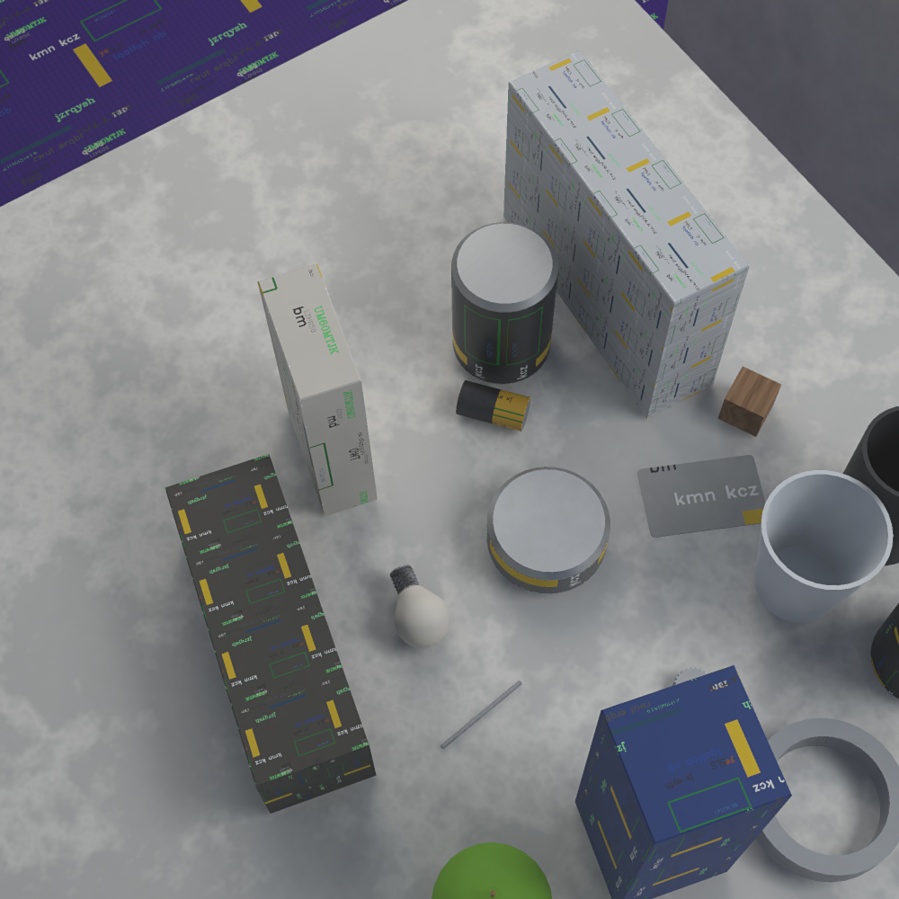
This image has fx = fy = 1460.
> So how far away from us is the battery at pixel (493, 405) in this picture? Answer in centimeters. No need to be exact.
Around 105 cm
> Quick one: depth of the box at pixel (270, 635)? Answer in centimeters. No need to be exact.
Around 93 cm
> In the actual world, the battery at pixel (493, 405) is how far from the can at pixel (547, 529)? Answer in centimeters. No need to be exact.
Around 11 cm
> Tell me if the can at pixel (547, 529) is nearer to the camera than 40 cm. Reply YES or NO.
NO
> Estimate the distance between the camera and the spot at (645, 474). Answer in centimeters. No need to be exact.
Around 105 cm
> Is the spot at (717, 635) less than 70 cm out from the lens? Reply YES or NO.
NO
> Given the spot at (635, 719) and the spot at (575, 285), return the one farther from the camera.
The spot at (575, 285)
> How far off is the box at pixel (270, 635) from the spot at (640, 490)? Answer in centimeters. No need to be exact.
Around 29 cm
